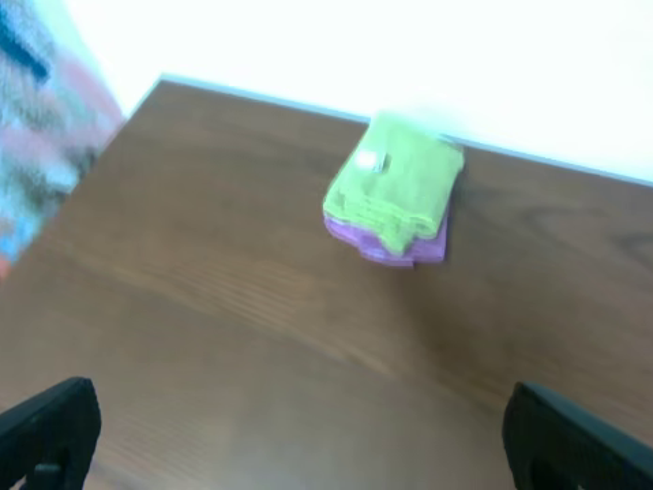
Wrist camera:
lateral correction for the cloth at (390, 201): right by 9.9cm
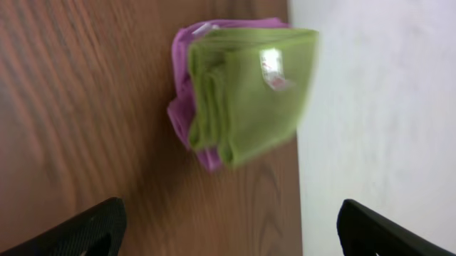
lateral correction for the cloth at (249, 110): right by 1.9cm
